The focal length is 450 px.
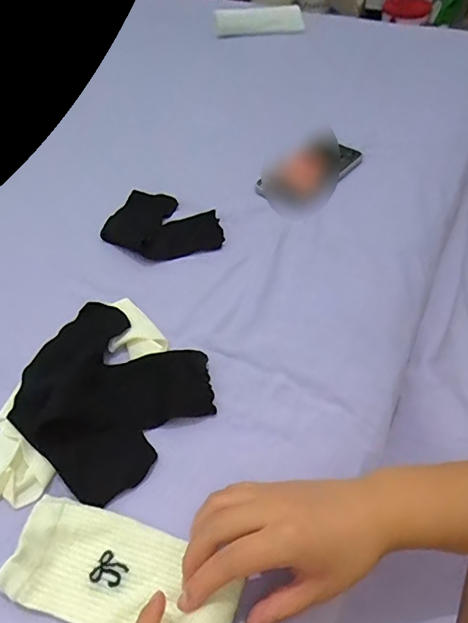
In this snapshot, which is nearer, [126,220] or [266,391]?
[266,391]

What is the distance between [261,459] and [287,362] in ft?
0.308

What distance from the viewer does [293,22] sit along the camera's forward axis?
3.019ft

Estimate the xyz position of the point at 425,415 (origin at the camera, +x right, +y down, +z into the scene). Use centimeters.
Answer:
(19.8, 10.7, 46.1)

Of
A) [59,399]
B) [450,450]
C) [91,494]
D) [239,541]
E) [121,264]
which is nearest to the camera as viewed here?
[239,541]

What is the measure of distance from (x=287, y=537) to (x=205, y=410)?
0.140 metres

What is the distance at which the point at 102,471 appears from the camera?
0.345m

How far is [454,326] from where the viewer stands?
53.8cm

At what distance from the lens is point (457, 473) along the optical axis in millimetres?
320

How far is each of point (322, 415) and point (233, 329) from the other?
11.9 cm

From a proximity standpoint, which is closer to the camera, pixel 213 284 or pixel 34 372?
pixel 34 372

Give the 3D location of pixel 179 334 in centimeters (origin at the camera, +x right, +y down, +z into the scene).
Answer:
(-5.3, 2.2, 43.8)

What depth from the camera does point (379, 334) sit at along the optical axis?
456mm

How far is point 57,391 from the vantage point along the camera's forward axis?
39.2 centimetres

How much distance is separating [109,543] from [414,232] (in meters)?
0.453

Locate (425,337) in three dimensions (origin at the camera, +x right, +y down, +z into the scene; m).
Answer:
(0.217, 0.029, 0.506)

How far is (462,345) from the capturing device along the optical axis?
0.527m

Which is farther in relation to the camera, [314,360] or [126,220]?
[126,220]

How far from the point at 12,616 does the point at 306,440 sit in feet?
0.792

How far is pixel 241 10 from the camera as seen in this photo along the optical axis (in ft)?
3.010

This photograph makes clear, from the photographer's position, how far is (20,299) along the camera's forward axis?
479 millimetres

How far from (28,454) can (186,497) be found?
0.437 feet

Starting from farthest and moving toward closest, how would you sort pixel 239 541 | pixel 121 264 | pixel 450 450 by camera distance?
pixel 121 264 → pixel 450 450 → pixel 239 541
